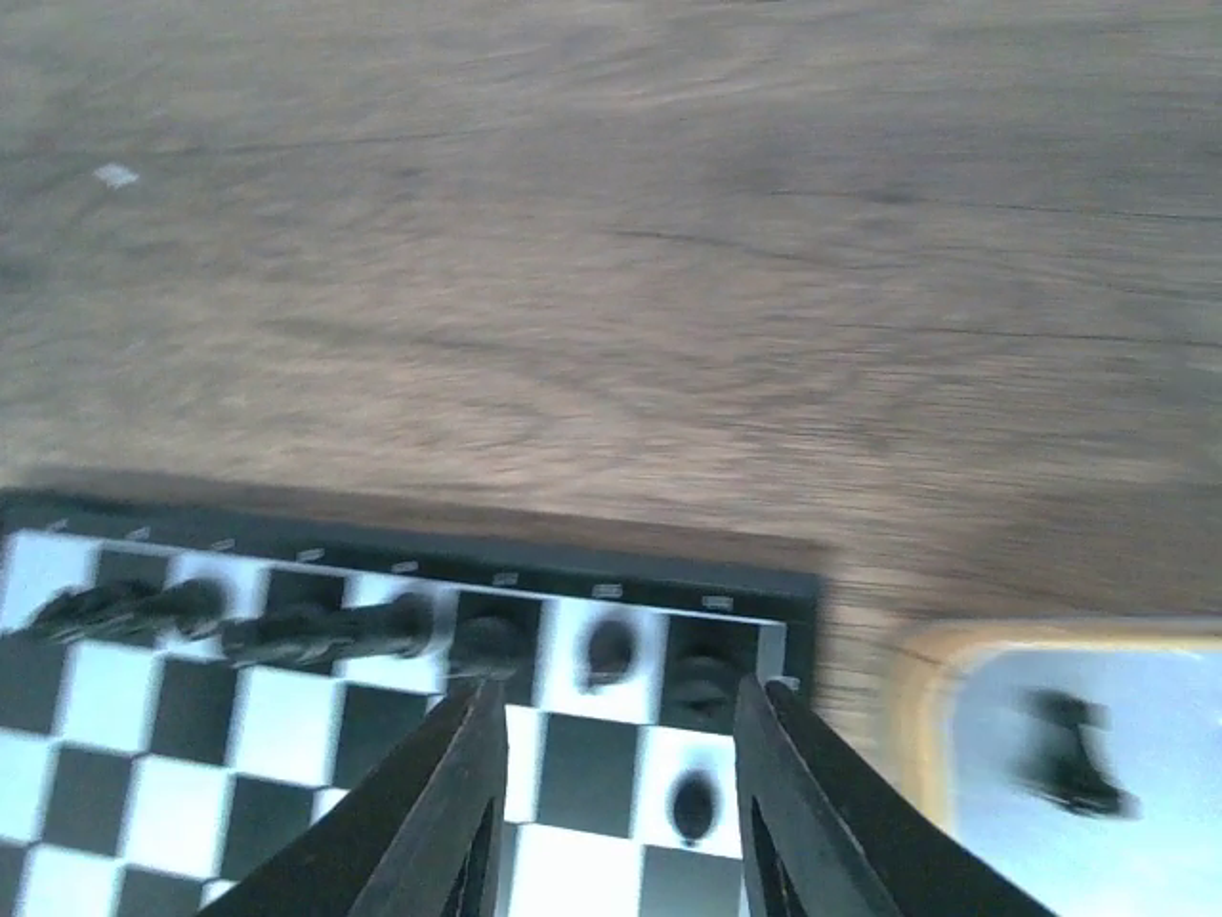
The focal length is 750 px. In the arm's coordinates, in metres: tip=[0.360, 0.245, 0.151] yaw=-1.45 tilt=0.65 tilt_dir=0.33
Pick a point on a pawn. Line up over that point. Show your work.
Pawn: pixel (694, 801)
Spot straight below the gripper: (684, 660)
Gap right in the image ≈ 0.001 m
Gap up in the image ≈ -0.037 m
Image right, in the arm's axes = (cos(yaw), sin(yaw)) = (cos(-1.45), sin(-1.45)) = (0.121, -0.993)
Image up, in the arm's axes = (-sin(yaw), cos(yaw)) = (0.993, 0.121)
Move = gap right × image right + gap up × image up = 0.001 × (0.121, -0.993) + (-0.037) × (0.993, 0.121) = (-0.037, -0.005) m
Goal = tip + move = (0.360, 0.245) + (-0.037, -0.005) = (0.323, 0.240) m
Length of the move = √((-0.037)² + (-0.005)²) = 0.037 m
Lined up already (within 0.02 m)? 0.037 ≥ 0.02, so no
